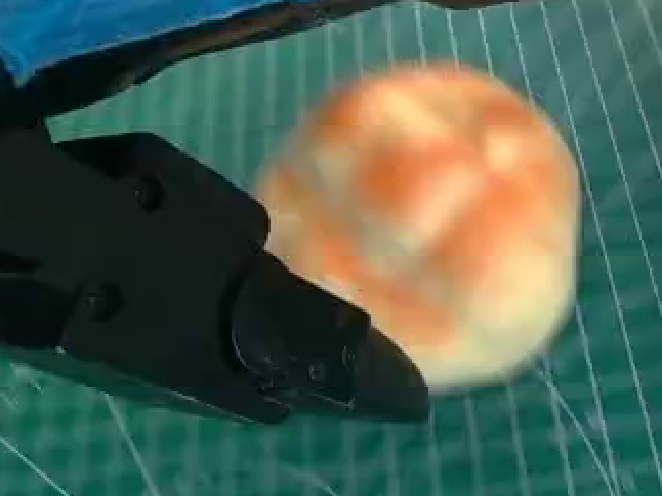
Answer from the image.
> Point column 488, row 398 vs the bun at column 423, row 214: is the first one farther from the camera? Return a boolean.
true
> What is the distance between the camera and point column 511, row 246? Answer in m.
0.157 metres
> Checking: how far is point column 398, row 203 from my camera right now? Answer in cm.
16.0 centimetres
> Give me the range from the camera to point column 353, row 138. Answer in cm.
16.8 centimetres
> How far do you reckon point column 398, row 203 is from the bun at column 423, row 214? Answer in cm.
0.5 centimetres
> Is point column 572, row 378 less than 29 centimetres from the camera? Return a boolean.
true
